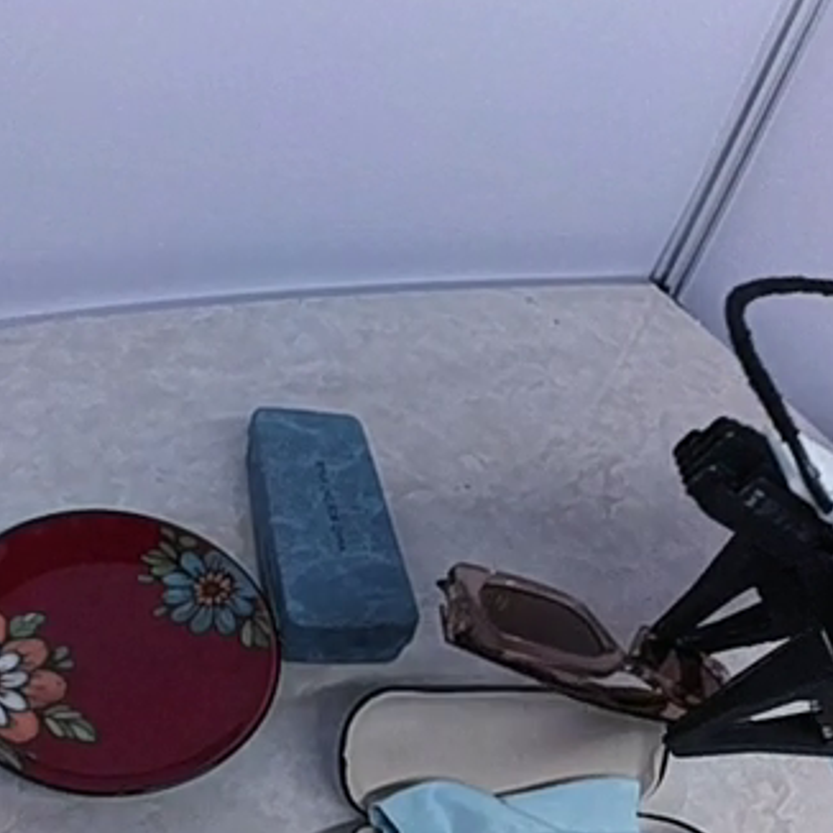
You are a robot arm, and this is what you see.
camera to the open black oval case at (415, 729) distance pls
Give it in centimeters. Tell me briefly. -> 40 cm or so.
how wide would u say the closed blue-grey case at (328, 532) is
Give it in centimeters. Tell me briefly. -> Close to 7 cm.
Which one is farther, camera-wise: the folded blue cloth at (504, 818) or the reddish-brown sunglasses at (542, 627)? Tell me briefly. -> The folded blue cloth, I'd say.
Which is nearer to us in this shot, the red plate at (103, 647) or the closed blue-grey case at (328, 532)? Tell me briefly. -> The red plate, it seems.
